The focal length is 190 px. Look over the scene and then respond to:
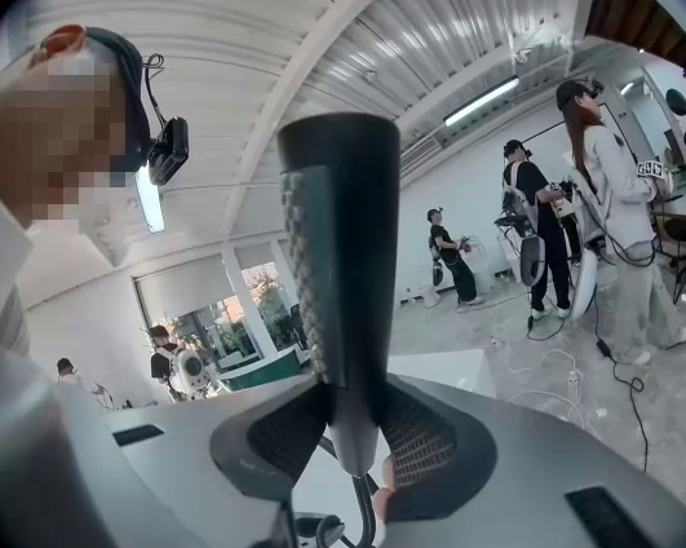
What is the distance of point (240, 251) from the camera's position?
3.42 metres

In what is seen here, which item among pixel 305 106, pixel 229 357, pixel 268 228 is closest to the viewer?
pixel 305 106

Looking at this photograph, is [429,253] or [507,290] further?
[429,253]

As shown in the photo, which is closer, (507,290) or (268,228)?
(507,290)

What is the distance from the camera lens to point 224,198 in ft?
7.78

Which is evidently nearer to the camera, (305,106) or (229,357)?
(305,106)

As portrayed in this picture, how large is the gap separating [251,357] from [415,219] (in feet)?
13.76

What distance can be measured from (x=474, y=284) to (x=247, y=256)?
13.135 ft

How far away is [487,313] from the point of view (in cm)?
214.8

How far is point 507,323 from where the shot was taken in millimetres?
1692

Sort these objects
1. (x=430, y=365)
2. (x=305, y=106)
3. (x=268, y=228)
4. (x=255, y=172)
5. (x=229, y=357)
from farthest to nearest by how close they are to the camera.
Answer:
1. (x=268, y=228)
2. (x=229, y=357)
3. (x=255, y=172)
4. (x=305, y=106)
5. (x=430, y=365)

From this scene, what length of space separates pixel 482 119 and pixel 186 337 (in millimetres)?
6250

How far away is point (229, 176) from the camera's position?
2061mm

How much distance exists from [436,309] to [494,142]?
3189mm

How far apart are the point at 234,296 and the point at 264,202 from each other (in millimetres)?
1695

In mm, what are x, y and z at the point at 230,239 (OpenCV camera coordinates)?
(-2068, -634, 3311)

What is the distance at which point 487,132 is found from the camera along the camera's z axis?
2366 mm

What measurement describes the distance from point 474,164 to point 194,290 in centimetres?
528.8

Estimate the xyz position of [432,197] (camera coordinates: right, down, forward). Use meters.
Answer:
(1.768, -1.554, 3.534)

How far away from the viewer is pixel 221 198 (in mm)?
2342

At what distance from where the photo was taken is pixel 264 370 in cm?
238.6

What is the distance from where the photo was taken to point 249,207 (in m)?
2.85

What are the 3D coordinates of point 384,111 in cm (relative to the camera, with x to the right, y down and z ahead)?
(49.2, -204.5, 201.3)
